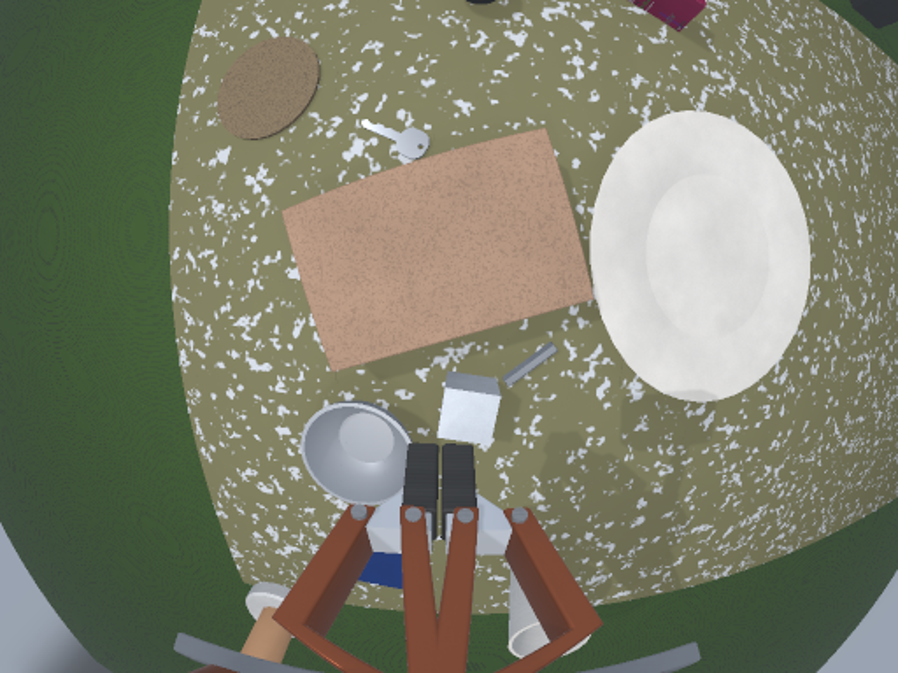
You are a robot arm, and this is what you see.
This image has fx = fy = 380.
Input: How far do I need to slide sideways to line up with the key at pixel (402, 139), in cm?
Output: left: 2.9
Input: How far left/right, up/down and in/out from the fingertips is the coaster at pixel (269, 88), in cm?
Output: left: 13.7, up: 14.6, forward: 21.2
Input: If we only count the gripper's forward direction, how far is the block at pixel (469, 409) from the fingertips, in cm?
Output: 9.7
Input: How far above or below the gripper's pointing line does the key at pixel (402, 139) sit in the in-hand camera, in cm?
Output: up: 9.3
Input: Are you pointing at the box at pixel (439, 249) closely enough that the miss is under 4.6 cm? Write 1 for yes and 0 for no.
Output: 1
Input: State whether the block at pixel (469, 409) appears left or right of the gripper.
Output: right
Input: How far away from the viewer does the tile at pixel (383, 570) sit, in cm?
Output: 31.7
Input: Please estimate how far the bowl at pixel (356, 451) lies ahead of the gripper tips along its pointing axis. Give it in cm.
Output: 11.2
